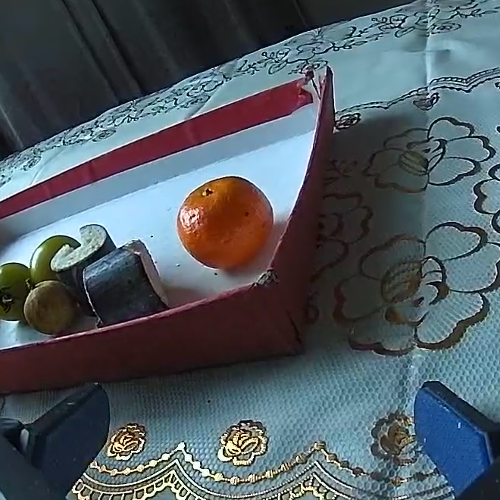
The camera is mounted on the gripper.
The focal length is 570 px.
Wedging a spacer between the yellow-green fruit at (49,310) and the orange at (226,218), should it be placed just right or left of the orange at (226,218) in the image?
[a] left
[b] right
[a]
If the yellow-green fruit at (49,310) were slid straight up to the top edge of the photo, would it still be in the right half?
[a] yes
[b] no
[b]
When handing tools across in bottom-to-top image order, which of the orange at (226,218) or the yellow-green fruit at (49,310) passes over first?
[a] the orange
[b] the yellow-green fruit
[b]
